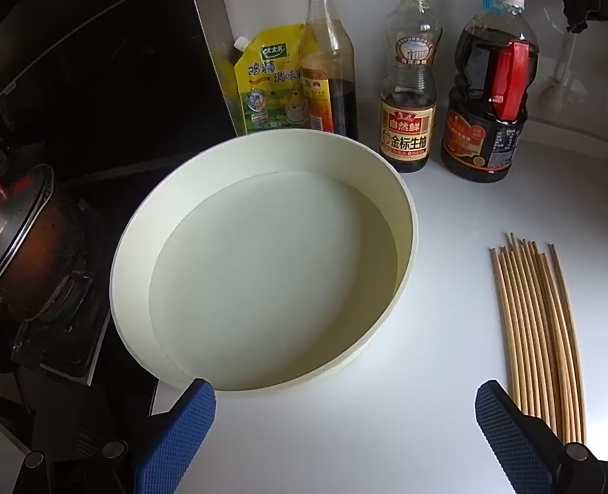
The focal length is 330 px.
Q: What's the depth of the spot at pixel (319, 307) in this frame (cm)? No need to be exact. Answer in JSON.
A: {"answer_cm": 28}
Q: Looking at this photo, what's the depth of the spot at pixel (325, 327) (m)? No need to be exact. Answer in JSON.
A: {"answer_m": 0.27}
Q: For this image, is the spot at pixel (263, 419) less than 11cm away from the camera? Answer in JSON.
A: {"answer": false}
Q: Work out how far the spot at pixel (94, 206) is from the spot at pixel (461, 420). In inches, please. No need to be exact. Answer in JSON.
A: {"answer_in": 25}
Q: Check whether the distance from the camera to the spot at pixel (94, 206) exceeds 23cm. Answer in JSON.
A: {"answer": true}
